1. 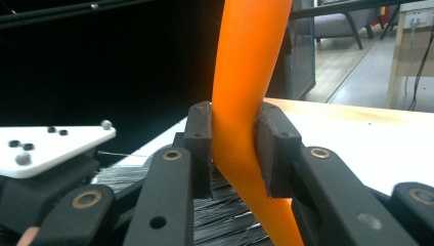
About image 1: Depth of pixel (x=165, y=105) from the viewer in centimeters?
112.6

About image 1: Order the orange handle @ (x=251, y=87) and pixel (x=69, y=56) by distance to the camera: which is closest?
orange handle @ (x=251, y=87)

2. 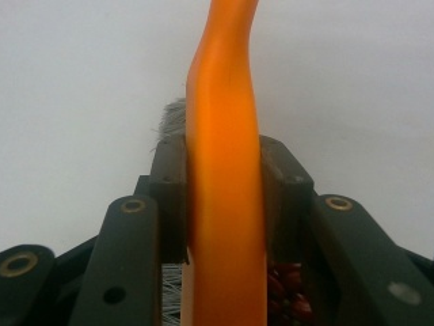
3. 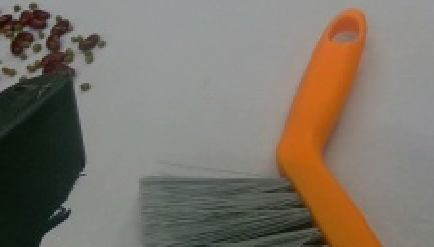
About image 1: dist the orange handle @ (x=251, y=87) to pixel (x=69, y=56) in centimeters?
86.8

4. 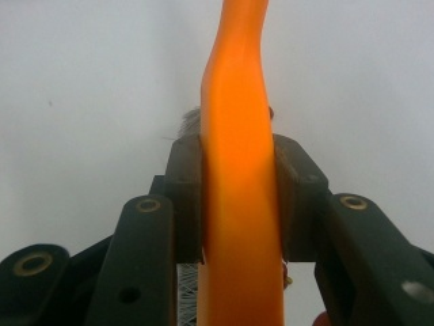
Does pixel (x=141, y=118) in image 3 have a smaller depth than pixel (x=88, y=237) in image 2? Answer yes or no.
No

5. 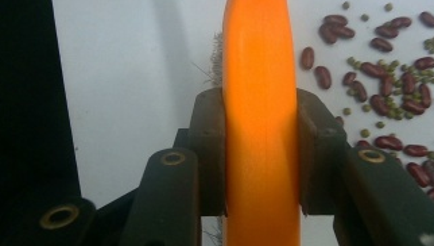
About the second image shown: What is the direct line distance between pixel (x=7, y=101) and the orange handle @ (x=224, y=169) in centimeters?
17.8

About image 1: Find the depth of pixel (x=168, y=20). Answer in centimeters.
106.6

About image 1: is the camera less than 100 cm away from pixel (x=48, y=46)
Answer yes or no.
Yes

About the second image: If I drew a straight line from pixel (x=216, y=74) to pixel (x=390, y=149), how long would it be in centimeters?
9.9

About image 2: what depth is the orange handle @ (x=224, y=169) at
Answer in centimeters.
8.9

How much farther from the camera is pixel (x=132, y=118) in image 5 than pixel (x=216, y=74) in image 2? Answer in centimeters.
9.7

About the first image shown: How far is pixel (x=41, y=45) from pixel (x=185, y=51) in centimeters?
63.4

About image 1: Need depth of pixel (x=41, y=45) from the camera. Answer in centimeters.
68.9

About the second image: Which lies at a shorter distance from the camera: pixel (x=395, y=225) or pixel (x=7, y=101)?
pixel (x=395, y=225)

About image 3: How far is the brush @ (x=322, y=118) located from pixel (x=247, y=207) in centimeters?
5.1

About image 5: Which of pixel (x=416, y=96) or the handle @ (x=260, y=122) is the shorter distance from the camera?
handle @ (x=260, y=122)

